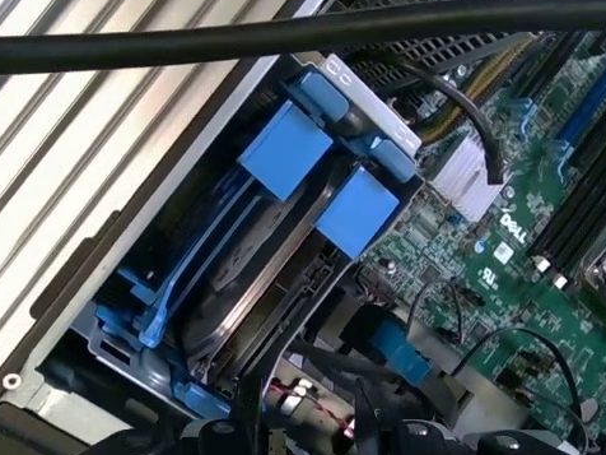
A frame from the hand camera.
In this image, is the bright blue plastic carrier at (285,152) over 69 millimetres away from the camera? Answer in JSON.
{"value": true}

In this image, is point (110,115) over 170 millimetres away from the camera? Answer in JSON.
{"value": true}

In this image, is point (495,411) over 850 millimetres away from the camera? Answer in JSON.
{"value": false}

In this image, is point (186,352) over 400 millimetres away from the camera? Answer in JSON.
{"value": false}

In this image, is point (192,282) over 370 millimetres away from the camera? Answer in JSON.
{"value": false}

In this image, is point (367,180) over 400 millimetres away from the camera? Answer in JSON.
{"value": false}

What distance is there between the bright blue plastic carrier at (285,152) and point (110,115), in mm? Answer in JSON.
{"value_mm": 179}

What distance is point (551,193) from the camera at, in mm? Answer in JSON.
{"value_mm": 370}

